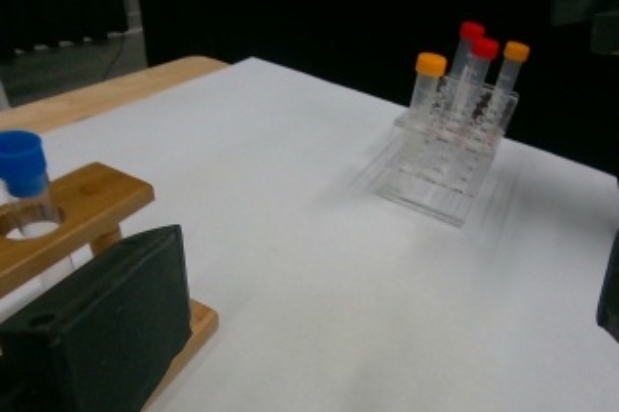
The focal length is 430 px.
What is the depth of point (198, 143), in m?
0.40
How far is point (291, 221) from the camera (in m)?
0.33
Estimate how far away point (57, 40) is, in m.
2.03
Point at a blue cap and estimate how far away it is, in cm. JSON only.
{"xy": [12, 147], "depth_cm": 14.5}
